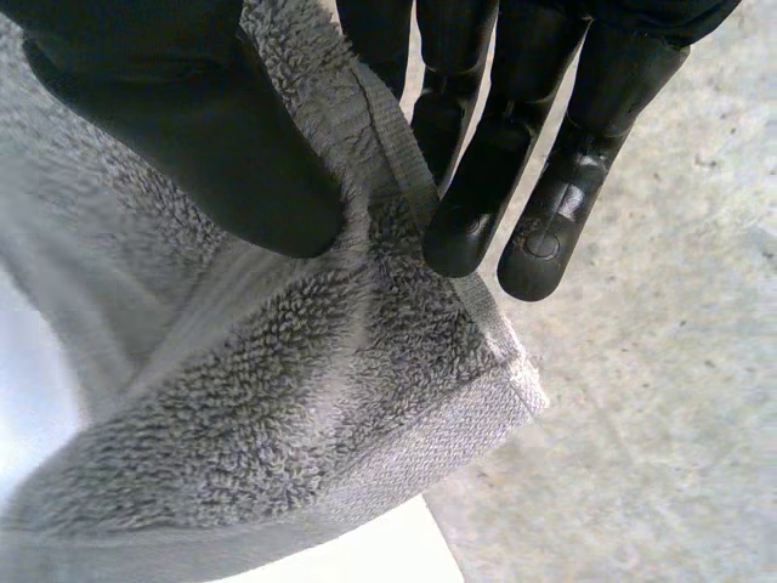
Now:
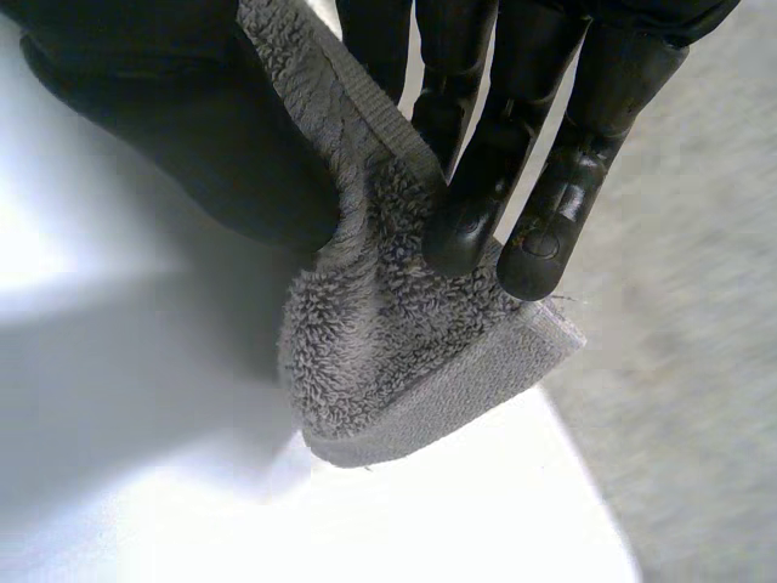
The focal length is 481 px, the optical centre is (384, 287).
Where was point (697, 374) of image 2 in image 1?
[533, 477]
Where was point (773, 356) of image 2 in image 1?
[584, 463]
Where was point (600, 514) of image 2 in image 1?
out of view
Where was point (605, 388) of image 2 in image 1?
[466, 487]
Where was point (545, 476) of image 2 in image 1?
[406, 566]
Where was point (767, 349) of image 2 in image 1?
[580, 457]
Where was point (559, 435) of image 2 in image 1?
[429, 528]
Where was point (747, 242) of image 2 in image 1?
[559, 371]
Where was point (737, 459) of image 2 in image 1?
[566, 550]
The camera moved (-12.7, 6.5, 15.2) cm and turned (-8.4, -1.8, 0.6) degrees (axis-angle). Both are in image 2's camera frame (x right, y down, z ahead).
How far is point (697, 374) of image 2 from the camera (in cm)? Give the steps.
In image 1: (533, 477)
Lens distortion: small
With the camera's turn undone = (533, 477) rotated by (8.4, 1.8, -0.6) degrees = (544, 399)
Shift in x = 544 − 697 = -153 px
Pixels from centre = 544 − 384 = 160 px
Depth = (focal length × move right − pixels from centre × move ahead) / shift = (481 × (-12.7) − 160 × 15.2) / (-153) = (-6108.7 − 2432) / (-153) = -8540.7 / (-153) = 55.8 cm
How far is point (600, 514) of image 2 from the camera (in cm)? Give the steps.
In image 1: out of view, so can't triangulate
Depth by eye ≈ 59.2 cm
